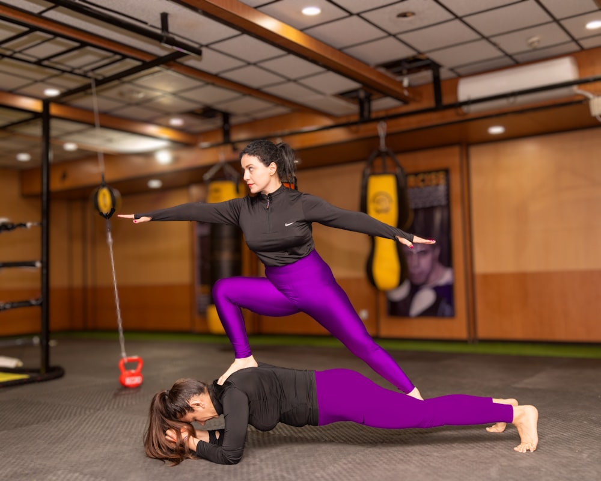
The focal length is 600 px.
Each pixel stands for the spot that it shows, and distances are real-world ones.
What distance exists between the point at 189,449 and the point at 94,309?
9.21 m

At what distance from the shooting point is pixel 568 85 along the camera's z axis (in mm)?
5328

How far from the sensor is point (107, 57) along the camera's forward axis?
552 centimetres

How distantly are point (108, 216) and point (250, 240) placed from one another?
3.51 feet

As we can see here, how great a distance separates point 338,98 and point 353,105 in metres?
0.27

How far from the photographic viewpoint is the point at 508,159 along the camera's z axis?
23.2ft

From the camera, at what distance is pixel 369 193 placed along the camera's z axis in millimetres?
6055

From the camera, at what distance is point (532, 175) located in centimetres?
691

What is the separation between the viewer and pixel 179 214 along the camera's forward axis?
3.02m

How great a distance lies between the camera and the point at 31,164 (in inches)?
391

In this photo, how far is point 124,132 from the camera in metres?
7.59

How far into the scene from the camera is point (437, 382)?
458 centimetres

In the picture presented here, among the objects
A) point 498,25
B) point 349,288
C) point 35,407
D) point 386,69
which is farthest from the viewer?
point 349,288

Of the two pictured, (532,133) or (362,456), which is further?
(532,133)

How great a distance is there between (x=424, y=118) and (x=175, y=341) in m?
4.57

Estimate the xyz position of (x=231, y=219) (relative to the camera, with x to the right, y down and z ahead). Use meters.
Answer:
(-0.35, -0.11, 3.04)

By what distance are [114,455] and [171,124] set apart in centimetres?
565

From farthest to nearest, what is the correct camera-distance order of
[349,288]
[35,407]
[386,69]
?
1. [349,288]
2. [386,69]
3. [35,407]

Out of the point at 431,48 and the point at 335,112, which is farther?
the point at 335,112

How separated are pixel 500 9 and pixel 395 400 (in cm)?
344

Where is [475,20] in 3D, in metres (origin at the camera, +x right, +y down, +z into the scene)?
(1.42, -1.78, 4.84)

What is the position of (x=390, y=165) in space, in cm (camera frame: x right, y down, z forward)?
(117, -97, 775)

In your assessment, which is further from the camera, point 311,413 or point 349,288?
point 349,288
